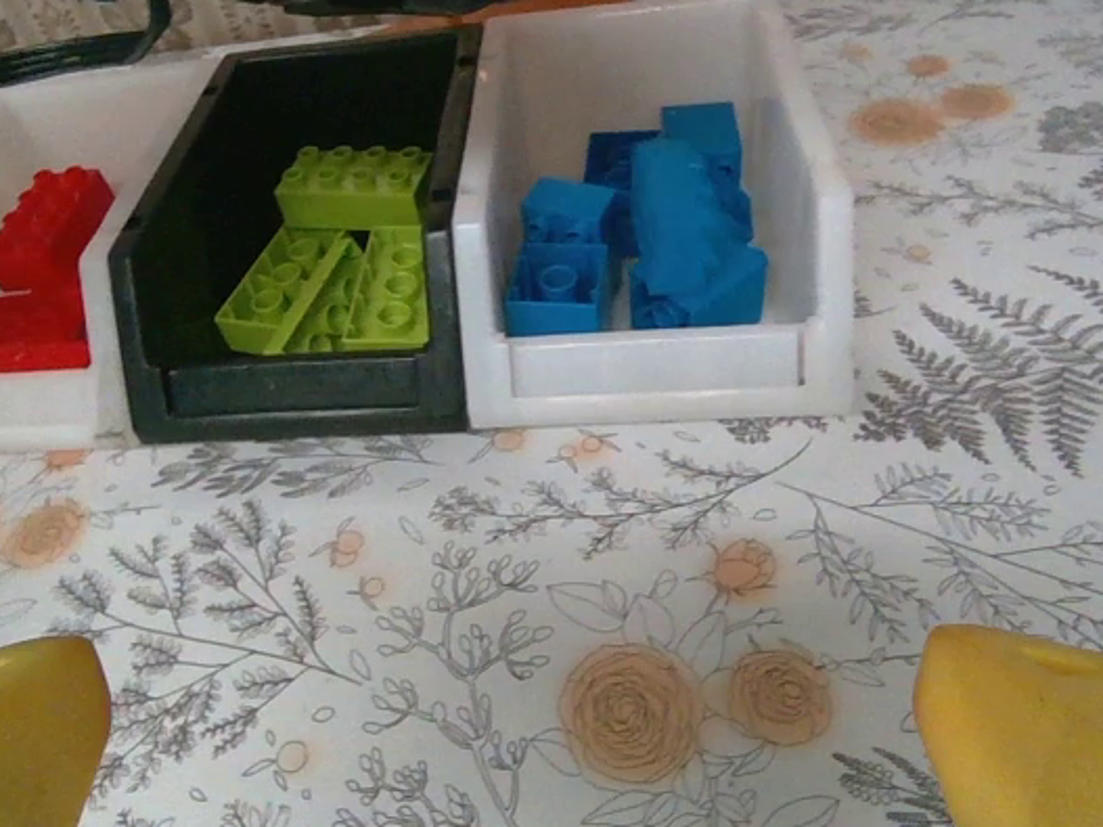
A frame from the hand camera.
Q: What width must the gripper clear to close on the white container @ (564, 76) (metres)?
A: That'd be about 0.120 metres.
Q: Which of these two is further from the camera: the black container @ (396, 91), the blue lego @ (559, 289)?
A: The black container is further.
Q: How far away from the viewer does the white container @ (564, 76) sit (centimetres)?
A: 35.6 centimetres from the camera.
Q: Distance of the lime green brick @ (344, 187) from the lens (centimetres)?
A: I'd say 34.2 centimetres.
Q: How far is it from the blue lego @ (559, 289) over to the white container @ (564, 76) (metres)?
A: My estimate is 0.118 metres.
